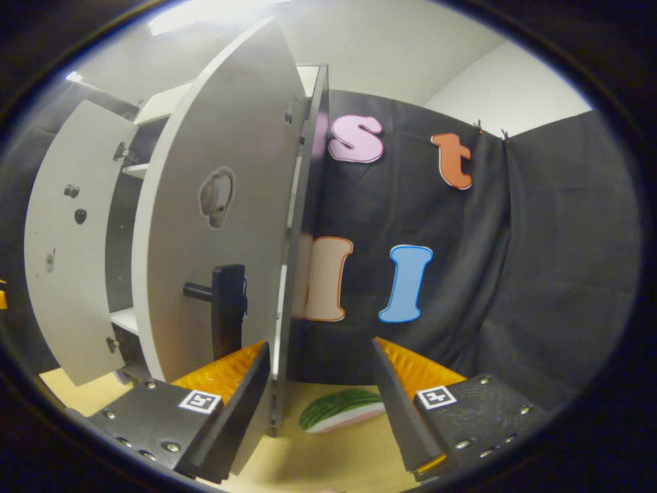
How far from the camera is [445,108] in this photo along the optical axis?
1222mm

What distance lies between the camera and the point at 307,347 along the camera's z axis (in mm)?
706

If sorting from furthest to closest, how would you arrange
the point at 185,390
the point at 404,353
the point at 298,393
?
1. the point at 298,393
2. the point at 404,353
3. the point at 185,390

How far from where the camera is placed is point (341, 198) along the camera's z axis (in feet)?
2.21

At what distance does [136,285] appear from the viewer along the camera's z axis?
0.279 feet

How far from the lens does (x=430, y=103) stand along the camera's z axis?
1.45 meters

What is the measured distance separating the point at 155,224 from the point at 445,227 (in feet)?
2.60

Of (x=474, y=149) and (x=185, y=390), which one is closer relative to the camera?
(x=185, y=390)

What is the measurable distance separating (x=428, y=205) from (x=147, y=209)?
2.498 ft

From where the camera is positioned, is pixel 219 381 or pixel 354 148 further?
pixel 354 148

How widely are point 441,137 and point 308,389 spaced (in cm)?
123.4

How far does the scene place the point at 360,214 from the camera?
0.68 meters

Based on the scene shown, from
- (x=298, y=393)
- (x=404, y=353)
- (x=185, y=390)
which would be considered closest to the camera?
(x=185, y=390)

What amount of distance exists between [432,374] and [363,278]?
611mm

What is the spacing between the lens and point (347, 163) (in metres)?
0.67

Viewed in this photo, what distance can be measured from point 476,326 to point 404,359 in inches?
35.08

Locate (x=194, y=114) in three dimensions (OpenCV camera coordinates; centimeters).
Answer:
(-8.4, -9.8, 9.7)

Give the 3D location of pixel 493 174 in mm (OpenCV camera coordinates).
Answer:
(706, -346, 689)

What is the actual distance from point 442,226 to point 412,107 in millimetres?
570

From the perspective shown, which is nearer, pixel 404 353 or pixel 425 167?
pixel 404 353

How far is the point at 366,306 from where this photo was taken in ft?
2.31

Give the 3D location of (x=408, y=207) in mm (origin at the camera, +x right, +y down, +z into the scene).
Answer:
(269, -146, 688)

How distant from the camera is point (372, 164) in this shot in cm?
67.5
